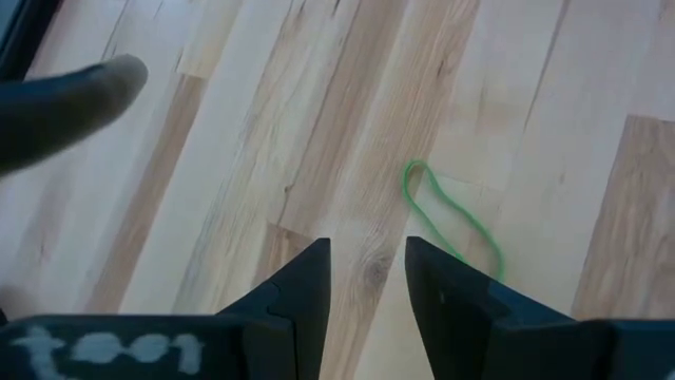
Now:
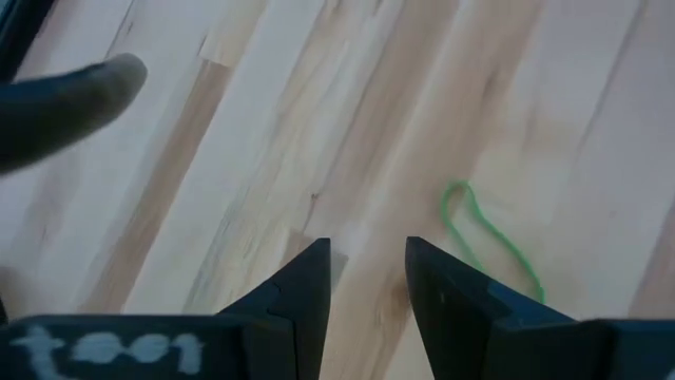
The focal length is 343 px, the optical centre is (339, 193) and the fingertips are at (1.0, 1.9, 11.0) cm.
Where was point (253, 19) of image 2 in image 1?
[224, 33]
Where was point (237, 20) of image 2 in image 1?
[210, 35]
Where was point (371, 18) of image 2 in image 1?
[330, 21]
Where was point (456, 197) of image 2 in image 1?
[416, 176]
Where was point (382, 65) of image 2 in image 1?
[342, 63]
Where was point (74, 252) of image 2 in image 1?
[70, 264]
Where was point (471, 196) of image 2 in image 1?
[430, 174]
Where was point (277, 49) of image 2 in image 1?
[247, 58]
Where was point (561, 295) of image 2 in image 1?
[520, 262]
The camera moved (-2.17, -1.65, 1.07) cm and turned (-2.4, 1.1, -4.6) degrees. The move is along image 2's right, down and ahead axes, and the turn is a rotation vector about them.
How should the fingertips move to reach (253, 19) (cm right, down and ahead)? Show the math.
Same point in image 1: (224, 33)
Lens distortion: small
Corrected for the turn = (224, 33) rotated by (2.4, -1.1, 4.6) degrees = (228, 5)
Shift in x = 228 - 253 = -25 px
Pixels from centre = 228 - 339 = -111 px
Depth = (focal length * move right - pixels from centre * move ahead) / shift = (343 * (-2.17) - (-111) * 1.07) / (-25) = (-744.31 - (-118.77)) / (-25) = -625.54 / (-25) = 25.0 cm
Right of the camera = (x - centre x) * depth / focal length = (253 - 339) * 25.0 / 343 = -6.3 cm
Down from the camera = (y - centre y) * depth / focal length = (19 - 193) * 25.0 / 343 = -12.7 cm
Offset = (right, down, depth) - fingertips = (-6.3, -12.7, 25.0) - (1.0, 1.9, 11.0) = (-7.3, -14.6, 14.0) cm
Between the fingers? no
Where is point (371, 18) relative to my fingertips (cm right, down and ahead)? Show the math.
Same point in image 1: (330, 21)
Lens distortion: small
Corrected for the turn = (330, 21) rotated by (2.4, -1.1, 4.6) degrees = (338, 2)
Shift in x = 338 - 371 = -33 px
Pixels from centre = 338 - 339 = -1 px
Depth = (focal length * move right - pixels from centre * move ahead) / shift = (343 * (-2.17) - (-1) * 1.07) / (-33) = (-744.31 - (-1.07)) / (-33) = -743.24 / (-33) = 22.5 cm
Right of the camera = (x - centre x) * depth / focal length = (371 - 339) * 22.5 / 343 = 2.1 cm
Down from the camera = (y - centre y) * depth / focal length = (18 - 193) * 22.5 / 343 = -11.5 cm
Offset = (right, down, depth) - fingertips = (2.1, -11.5, 22.5) - (1.0, 1.9, 11.0) = (1.1, -13.4, 11.5) cm
Between the fingers? no
